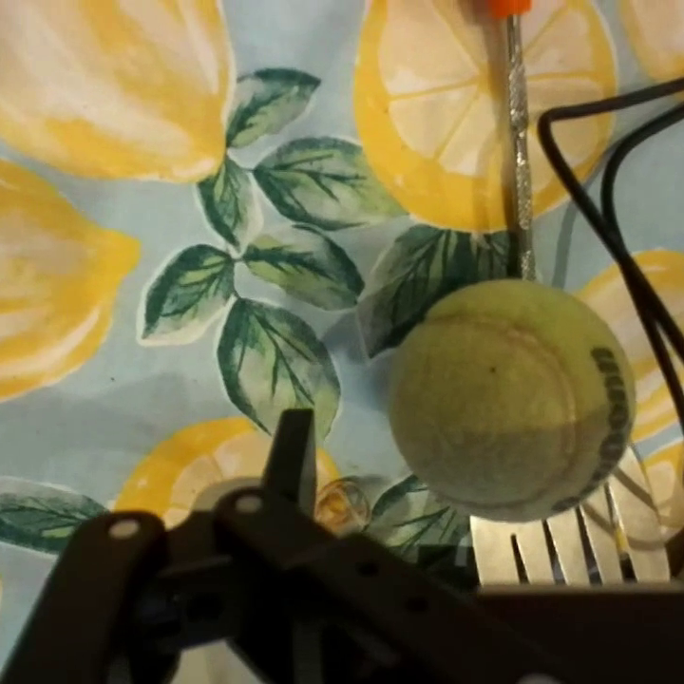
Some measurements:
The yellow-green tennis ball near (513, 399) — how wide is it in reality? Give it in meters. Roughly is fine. ~0.06 m.
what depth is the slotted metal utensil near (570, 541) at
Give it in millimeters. ~234 mm.
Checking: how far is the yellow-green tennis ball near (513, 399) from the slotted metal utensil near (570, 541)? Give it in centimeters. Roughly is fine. ~10 cm.
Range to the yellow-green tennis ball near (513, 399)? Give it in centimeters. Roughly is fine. ~16 cm.
